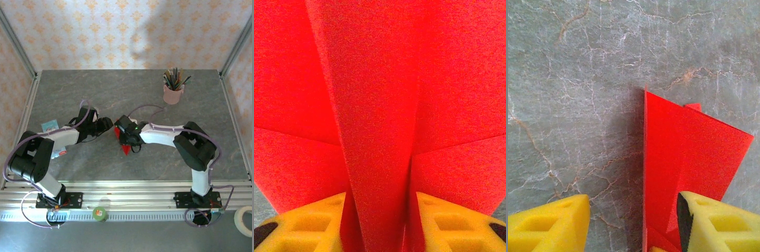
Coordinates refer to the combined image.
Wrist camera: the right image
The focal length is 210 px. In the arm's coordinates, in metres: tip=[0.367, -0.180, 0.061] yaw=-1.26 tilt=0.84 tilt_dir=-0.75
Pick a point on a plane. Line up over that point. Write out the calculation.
Plane: pixel (685, 157)
Spot straight below the gripper: (578, 178)
Gap right in the image: about 0.086 m
Gap up in the image: about 0.002 m
Image right, in the arm's axes = (cos(yaw), sin(yaw)) = (cos(-1.26), sin(-1.26)) = (0.306, -0.952)
Image up, in the arm's axes = (-sin(yaw), cos(yaw)) = (0.952, 0.306)
Move = gap right * image right + gap up * image up = 0.086 * (0.306, -0.952) + 0.002 * (0.952, 0.306) = (0.028, -0.081) m
New position = tip + move = (0.367, -0.180) + (0.028, -0.081) = (0.395, -0.261) m
Length of the move = sqrt(0.028^2 + (-0.081)^2) = 0.086 m
Lined up to begin with (within 0.02 m)? 0.086 >= 0.02, so no
